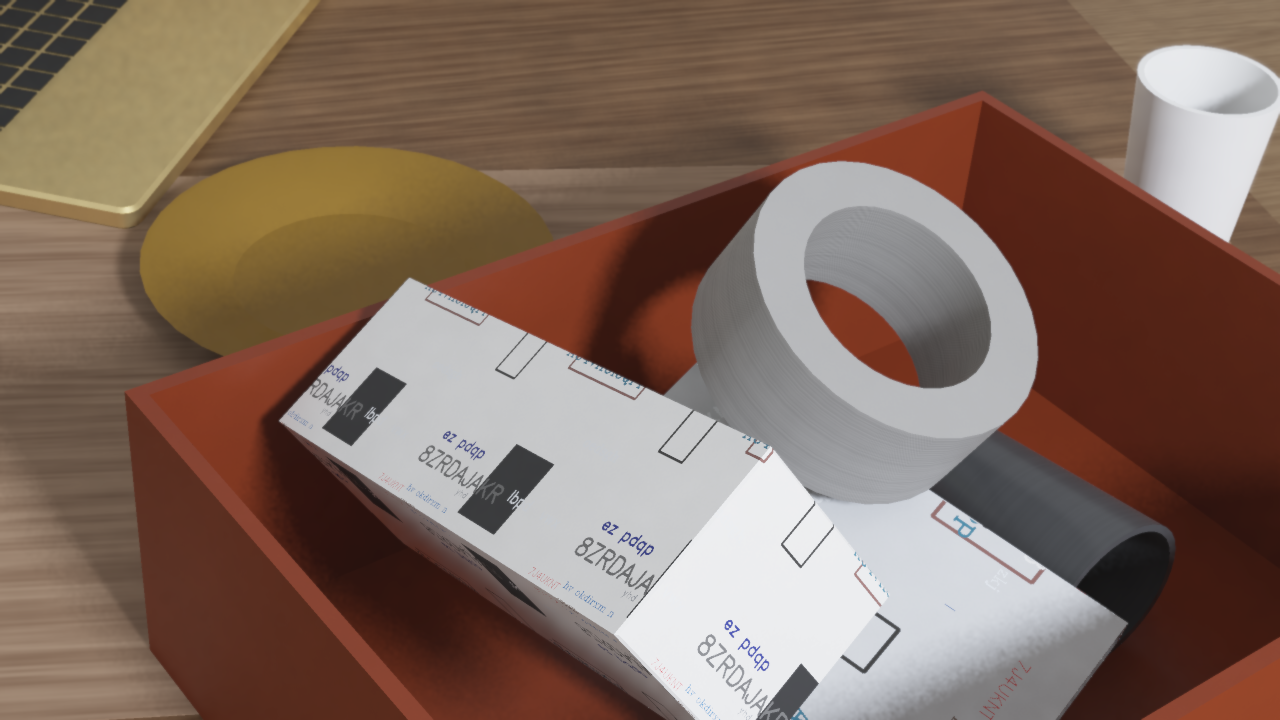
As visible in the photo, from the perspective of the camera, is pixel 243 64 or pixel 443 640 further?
pixel 243 64

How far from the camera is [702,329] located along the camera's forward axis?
2.458 feet

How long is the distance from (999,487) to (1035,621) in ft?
0.23

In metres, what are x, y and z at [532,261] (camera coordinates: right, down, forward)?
(-0.040, -0.037, 0.786)

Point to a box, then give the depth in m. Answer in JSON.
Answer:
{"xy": [591, 509], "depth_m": 0.607}

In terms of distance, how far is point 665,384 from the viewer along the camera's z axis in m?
0.87

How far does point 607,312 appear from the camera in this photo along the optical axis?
0.83 m

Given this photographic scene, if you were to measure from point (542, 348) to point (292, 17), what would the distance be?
53.7cm

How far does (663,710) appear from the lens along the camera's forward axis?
24.72 inches

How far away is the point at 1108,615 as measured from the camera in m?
0.74

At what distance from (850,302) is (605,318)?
0.465 feet

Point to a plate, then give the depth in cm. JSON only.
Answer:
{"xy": [322, 239], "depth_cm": 99.4}

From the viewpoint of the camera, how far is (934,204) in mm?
776

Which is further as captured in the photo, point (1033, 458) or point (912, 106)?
point (912, 106)

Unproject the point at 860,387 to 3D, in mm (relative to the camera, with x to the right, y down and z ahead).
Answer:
(74, 9, 711)

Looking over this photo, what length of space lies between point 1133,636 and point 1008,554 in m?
0.09

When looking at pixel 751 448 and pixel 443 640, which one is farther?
pixel 443 640

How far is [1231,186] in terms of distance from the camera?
950 mm

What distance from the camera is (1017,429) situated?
0.91 m
